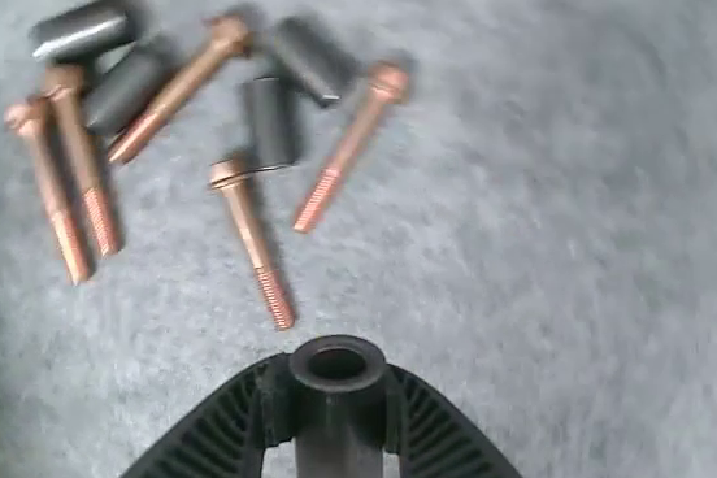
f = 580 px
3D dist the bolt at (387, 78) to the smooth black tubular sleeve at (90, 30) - 4.5 inches
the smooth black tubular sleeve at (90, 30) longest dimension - 1.6 inches
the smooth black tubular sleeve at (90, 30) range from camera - 8.8 inches
